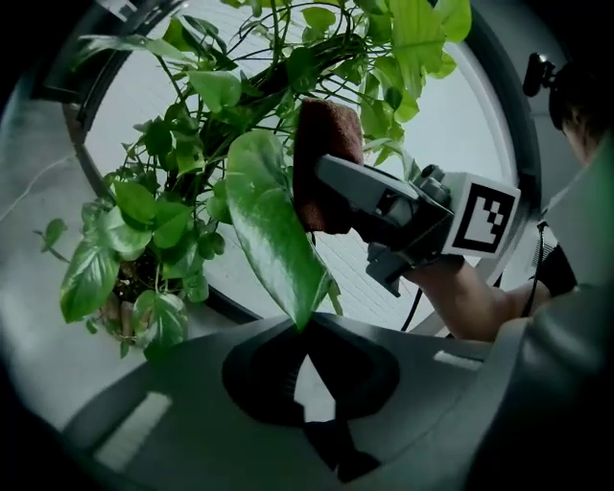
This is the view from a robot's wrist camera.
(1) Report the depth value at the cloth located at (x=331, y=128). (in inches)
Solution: 4.0 inches
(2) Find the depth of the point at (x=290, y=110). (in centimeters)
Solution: 21.8 centimeters
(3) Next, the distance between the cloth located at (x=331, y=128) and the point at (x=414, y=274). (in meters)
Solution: 0.172 meters
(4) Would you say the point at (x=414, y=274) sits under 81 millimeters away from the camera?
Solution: no
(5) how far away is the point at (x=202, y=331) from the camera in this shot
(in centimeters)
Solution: 70.4 centimeters
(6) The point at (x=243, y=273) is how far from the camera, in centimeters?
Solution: 79.8 centimeters
